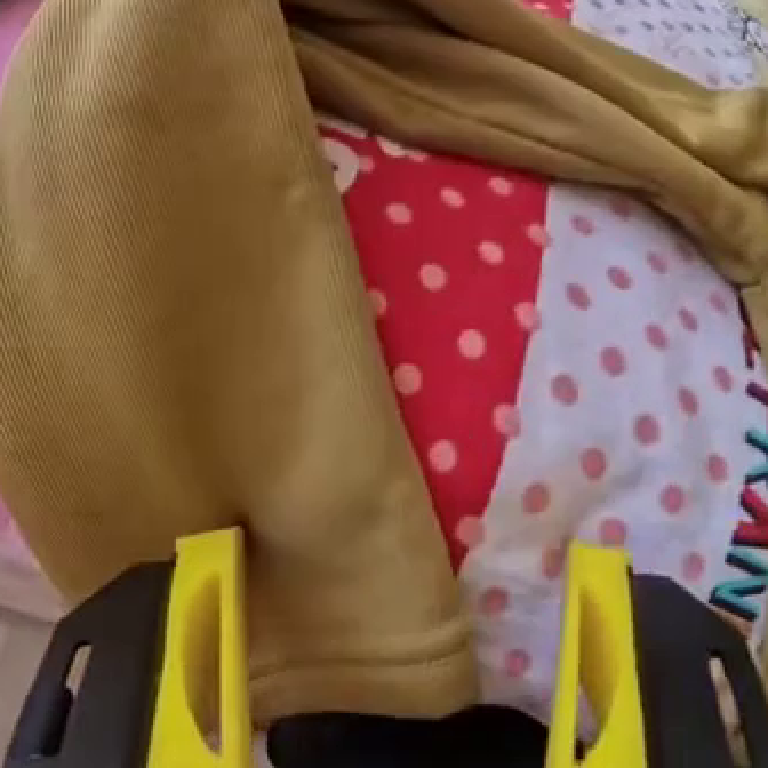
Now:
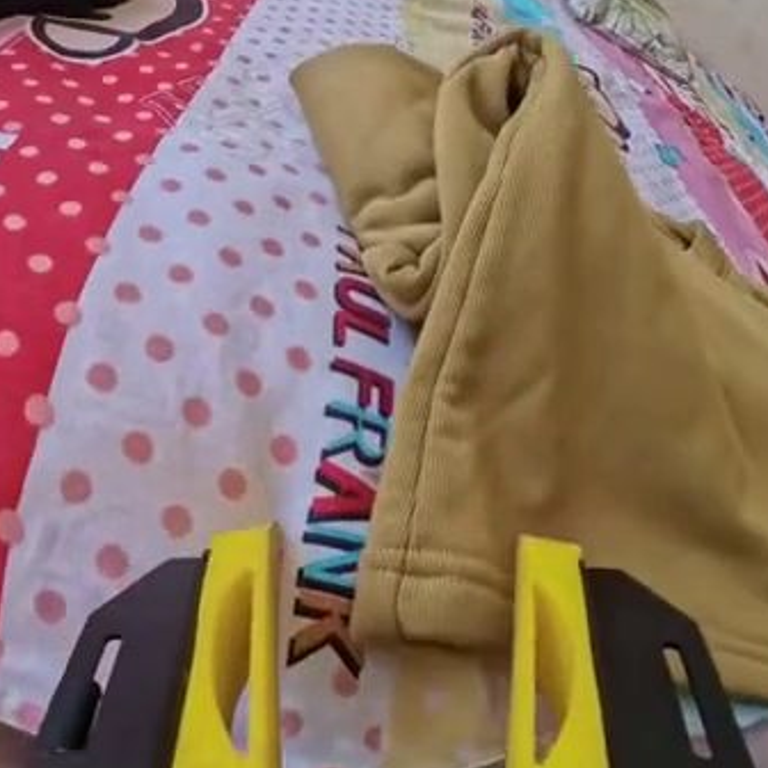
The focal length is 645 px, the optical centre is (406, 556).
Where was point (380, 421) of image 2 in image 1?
out of view
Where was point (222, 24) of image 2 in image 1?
out of view
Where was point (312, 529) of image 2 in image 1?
[733, 551]
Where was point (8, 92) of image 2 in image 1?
hidden
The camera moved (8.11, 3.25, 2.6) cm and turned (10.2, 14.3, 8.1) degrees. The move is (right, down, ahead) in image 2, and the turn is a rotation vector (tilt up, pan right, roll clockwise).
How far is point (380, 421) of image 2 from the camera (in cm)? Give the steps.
Same point in image 1: out of view, so can't triangulate
Estimated depth ≈ 20.6 cm
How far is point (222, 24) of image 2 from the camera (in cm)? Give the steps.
Same point in image 1: out of view, so can't triangulate
Estimated depth ≈ 31.4 cm
